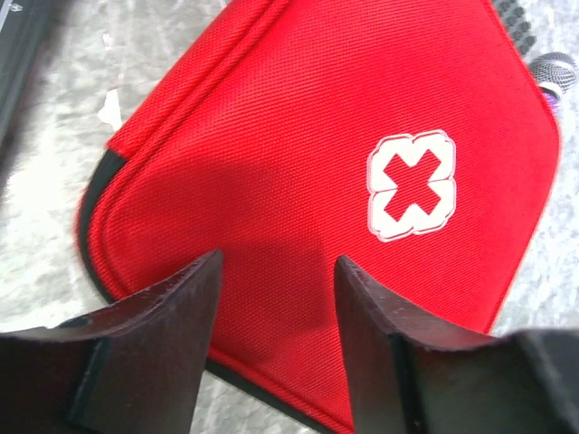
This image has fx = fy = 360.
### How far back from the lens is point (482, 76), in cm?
Point (482, 76) sits about 20.5 centimetres away.

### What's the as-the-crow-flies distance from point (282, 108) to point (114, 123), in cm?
Close to 11.0 centimetres.

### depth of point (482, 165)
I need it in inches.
Close to 8.3 inches.

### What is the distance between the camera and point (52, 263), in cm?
The camera is 19.3 centimetres from point (52, 263).

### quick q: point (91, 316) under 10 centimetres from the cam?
yep

